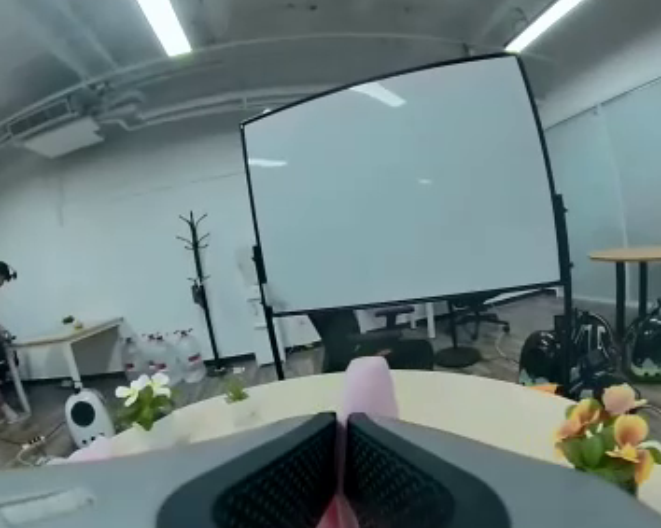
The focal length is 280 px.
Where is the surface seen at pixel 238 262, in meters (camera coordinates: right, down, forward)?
(-0.990, -0.024, 2.965)

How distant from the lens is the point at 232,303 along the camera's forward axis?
9.682ft

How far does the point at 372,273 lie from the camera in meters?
1.08

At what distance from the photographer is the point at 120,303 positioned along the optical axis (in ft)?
9.24

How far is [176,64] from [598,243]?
515.8 cm

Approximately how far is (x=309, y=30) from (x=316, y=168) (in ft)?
9.39

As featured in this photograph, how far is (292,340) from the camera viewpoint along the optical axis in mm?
3102

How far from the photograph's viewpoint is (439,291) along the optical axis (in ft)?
3.28

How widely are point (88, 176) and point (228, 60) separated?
219.0cm

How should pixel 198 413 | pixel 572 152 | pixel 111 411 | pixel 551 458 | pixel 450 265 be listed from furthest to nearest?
pixel 572 152
pixel 111 411
pixel 450 265
pixel 198 413
pixel 551 458

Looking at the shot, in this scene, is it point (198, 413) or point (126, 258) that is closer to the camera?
point (198, 413)

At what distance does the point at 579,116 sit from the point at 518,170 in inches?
127.58

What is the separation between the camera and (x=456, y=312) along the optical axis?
9.244 feet

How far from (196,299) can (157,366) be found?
83.6cm

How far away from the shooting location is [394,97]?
0.98 m

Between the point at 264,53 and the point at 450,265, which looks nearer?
the point at 450,265

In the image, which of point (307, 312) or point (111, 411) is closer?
point (307, 312)

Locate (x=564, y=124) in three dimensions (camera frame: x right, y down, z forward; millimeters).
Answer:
(2974, -1847, 2773)

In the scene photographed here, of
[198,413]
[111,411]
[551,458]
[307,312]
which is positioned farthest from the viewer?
[111,411]

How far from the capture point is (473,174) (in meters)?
0.92

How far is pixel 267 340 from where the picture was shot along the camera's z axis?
2848 mm

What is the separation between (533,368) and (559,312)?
1.93 m

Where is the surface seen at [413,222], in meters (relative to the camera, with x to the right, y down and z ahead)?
(0.304, -0.153, 1.008)
